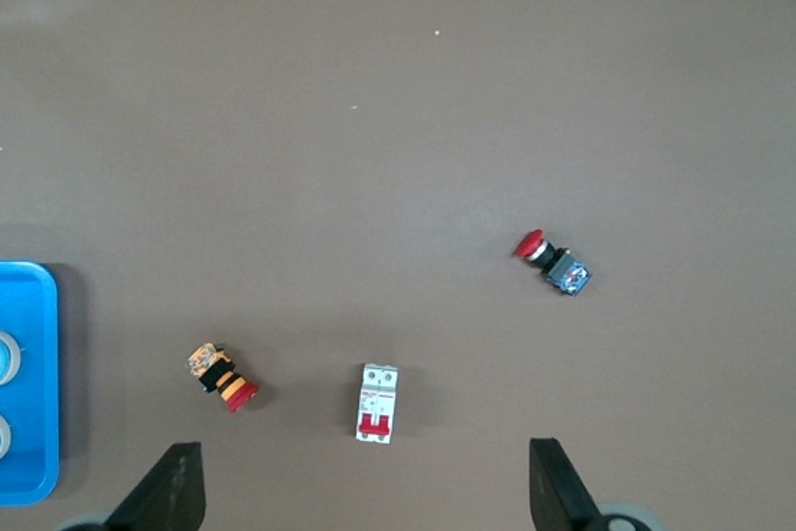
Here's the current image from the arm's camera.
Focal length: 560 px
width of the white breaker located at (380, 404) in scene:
0.036 m.
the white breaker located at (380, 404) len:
0.079 m.
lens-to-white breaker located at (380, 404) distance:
0.561 m.
